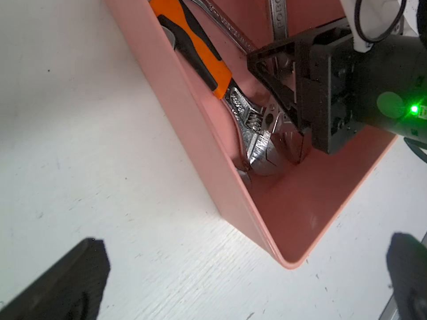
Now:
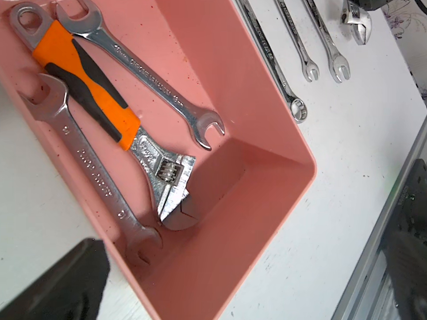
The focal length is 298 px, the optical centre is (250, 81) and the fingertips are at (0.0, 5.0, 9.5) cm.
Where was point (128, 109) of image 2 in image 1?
[222, 62]
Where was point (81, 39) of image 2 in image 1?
out of view
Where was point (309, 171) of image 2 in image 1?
[385, 141]
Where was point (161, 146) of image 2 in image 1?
[248, 98]
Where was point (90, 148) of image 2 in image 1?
[193, 92]
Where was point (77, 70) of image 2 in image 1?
[182, 23]
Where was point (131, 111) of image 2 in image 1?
[224, 63]
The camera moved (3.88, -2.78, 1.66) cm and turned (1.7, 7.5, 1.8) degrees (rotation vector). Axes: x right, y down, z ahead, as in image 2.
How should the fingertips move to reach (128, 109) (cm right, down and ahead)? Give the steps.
In image 1: (222, 62)
Lens distortion: small
Without the rotation = (222, 62) rotated by (-1.7, -7.5, -1.8) degrees = (182, 72)
Parallax in x = 182 - 128 = 54 px
Pixels from centre = 182 - 250 = -68 px
Depth = (focal length * move right - pixels from centre * move ahead) / parallax = (298 * 3.88 - (-68) * 1.66) / 54 = (1156.24 - (-112.88)) / 54 = 1269.12 / 54 = 23.5 cm
Right of the camera = (x - centre x) * depth / focal length = (128 - 250) * 23.5 / 298 = -9.6 cm
Down from the camera = (y - centre y) * depth / focal length = (109 - 81) * 23.5 / 298 = 2.2 cm
From the fingertips = (right, down, depth) - fingertips = (-9.6, 2.2, 23.5) - (0.0, 5.0, 9.5) = (-9.6, -2.8, 14.0) cm
If I closed now, would that point be between the fingertips? no
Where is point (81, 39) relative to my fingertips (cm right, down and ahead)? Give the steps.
In image 1: out of view, so can't triangulate
Depth ~ 23.7 cm
Right of the camera ~ -13.5 cm
Down from the camera ~ -3.2 cm
From the fingertips = (right, down, depth) - fingertips = (-13.5, -3.2, 23.7) - (0.0, 5.0, 9.5) = (-13.5, -8.2, 14.2) cm
If I closed now, would that point be between the fingertips? no
